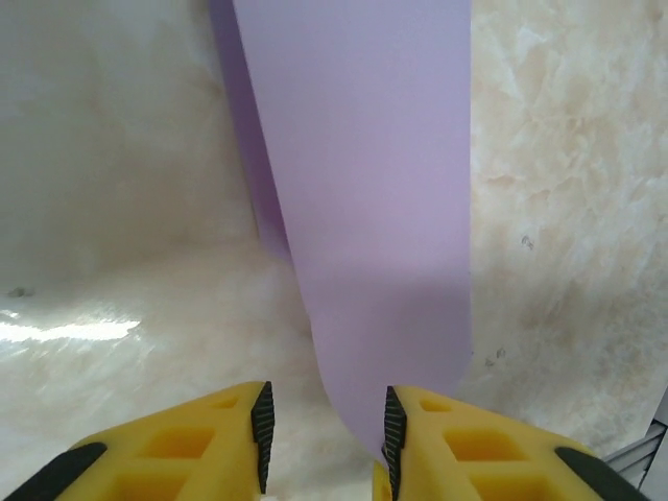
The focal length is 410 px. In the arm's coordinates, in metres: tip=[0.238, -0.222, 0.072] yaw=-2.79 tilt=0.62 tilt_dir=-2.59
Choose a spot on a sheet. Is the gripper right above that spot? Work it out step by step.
Sheet: pixel (364, 188)
Where the gripper would land: (228, 305)
Gap right in the image ≈ 0.055 m
Gap up in the image ≈ 0.035 m
Image right, in the arm's axes = (cos(yaw), sin(yaw)) = (cos(-2.79), sin(-2.79)) = (-0.939, -0.344)
Image up, in the arm's axes = (-sin(yaw), cos(yaw)) = (0.344, -0.939)
Move = gap right × image right + gap up × image up = 0.055 × (-0.939, -0.344) + 0.035 × (0.344, -0.939) = (-0.040, -0.052) m
New position = tip + move = (0.238, -0.222) + (-0.040, -0.052) = (0.198, -0.274) m
Distance to move = √((-0.040)² + (-0.052)²) = 0.066 m
Lined up (within 0.02 m)? 0.066 ≥ 0.02, so no
